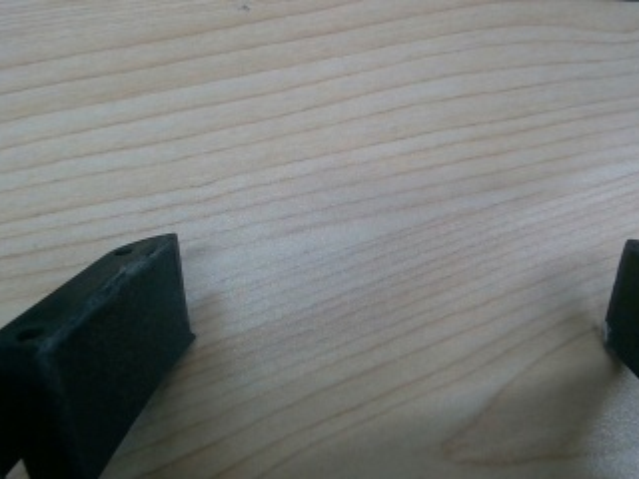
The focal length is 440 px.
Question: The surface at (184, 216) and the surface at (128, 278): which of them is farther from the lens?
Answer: surface at (184, 216)

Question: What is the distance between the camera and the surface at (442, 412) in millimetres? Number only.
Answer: 88

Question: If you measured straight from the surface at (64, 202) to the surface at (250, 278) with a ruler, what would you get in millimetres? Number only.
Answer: 53

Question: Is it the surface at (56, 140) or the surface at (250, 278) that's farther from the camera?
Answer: surface at (56, 140)

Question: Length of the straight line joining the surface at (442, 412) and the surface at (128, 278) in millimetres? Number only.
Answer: 65

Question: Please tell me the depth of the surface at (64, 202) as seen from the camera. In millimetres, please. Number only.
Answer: 116

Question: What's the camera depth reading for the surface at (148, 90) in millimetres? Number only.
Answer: 130

